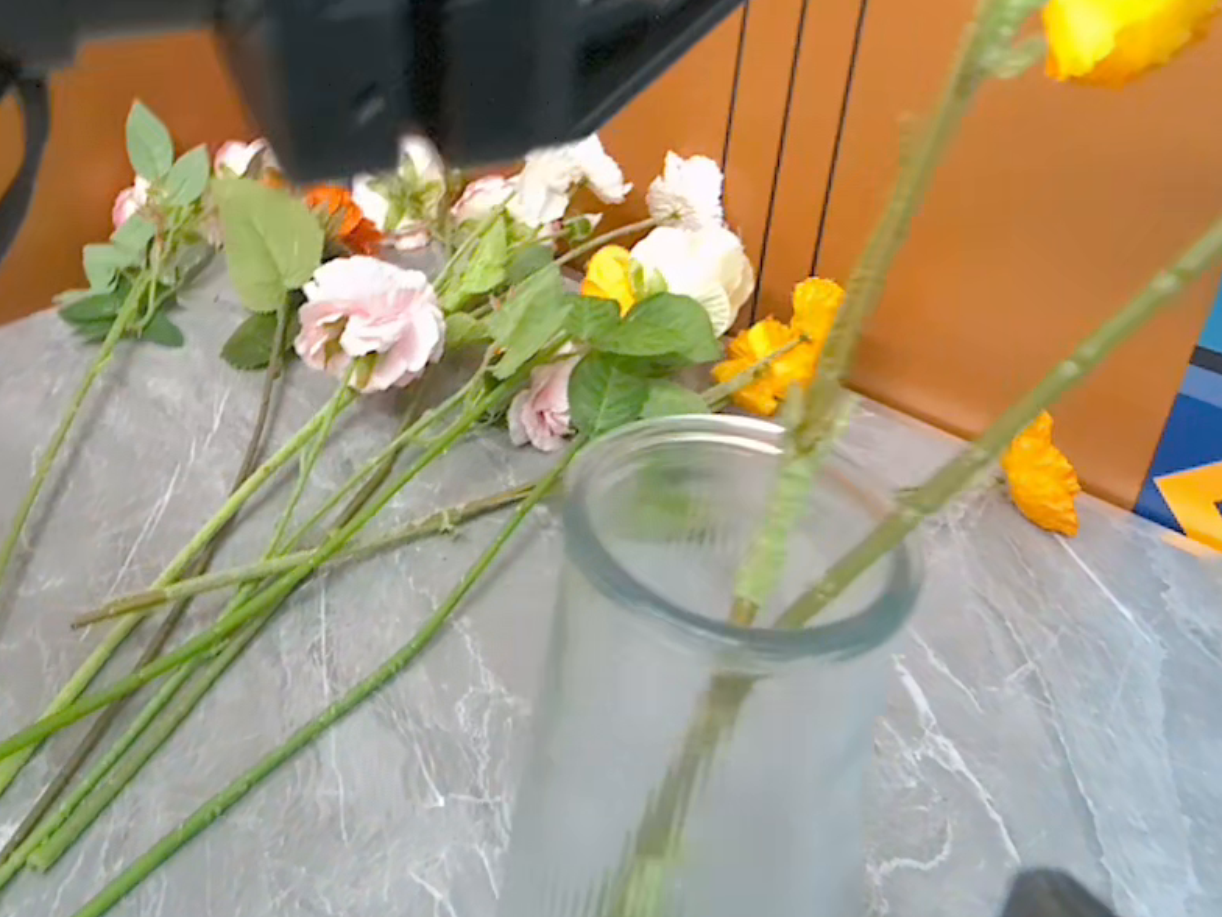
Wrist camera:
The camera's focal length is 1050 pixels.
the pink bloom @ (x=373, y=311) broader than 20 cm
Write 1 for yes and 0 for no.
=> 0
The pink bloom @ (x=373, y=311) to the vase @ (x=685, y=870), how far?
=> approximately 0.376 m
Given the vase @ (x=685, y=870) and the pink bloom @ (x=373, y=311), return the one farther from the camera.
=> the pink bloom
